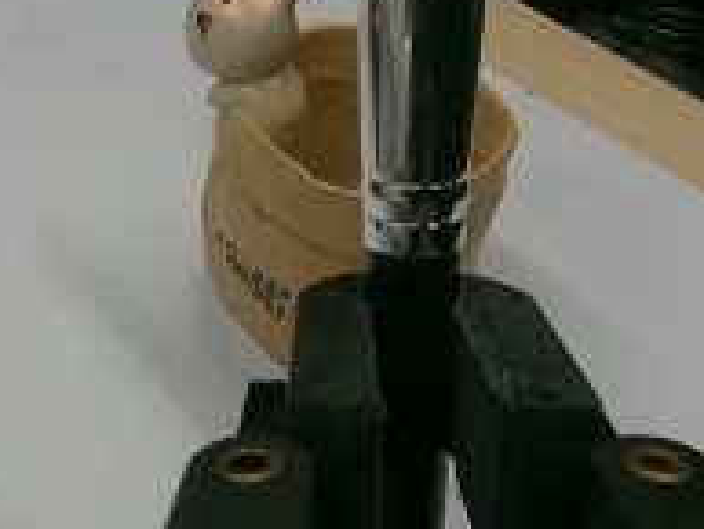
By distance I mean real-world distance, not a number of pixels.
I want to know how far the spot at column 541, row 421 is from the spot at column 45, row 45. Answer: Straight line: 336 mm.
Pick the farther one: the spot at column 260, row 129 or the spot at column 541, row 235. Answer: The spot at column 541, row 235 is the more distant one.
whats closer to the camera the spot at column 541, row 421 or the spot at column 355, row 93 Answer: The nearer one is the spot at column 541, row 421.
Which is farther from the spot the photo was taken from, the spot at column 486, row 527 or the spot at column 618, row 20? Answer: The spot at column 618, row 20 is deeper.
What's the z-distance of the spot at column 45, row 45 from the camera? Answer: Roughly 349 mm.
